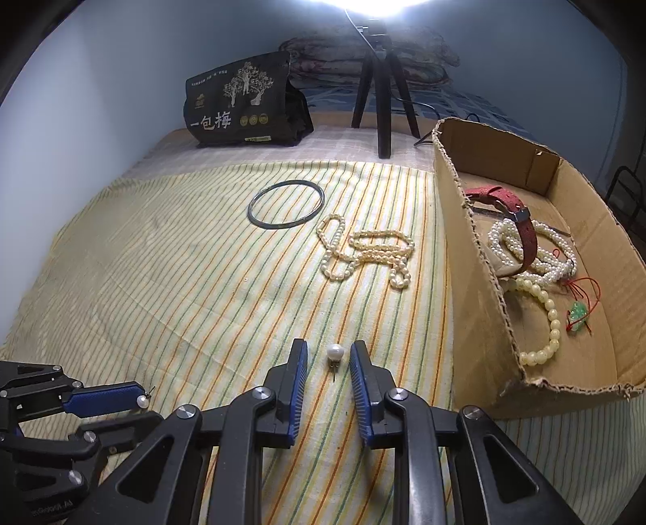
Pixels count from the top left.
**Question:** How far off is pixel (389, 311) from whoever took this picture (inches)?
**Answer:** 5.4 in

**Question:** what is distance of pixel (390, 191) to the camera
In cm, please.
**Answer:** 21.4 cm

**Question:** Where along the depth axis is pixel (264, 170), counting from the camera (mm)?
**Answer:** 263 mm

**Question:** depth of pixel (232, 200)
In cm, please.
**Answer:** 23.2 cm

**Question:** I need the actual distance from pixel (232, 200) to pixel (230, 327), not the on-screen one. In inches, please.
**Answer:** 5.8 in

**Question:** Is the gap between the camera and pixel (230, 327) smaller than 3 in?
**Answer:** nope

